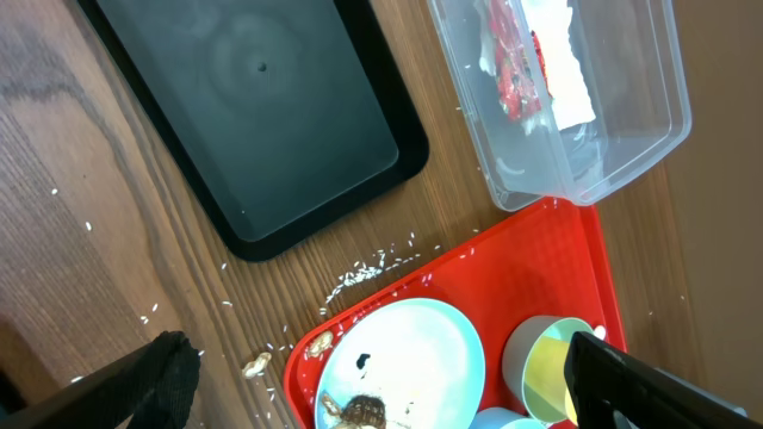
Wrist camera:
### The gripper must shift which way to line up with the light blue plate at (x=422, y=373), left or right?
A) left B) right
B)

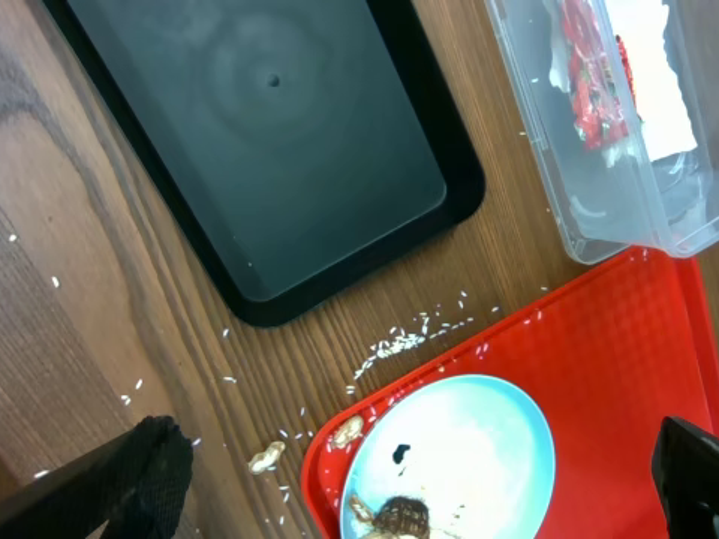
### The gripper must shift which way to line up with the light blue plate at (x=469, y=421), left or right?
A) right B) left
A)

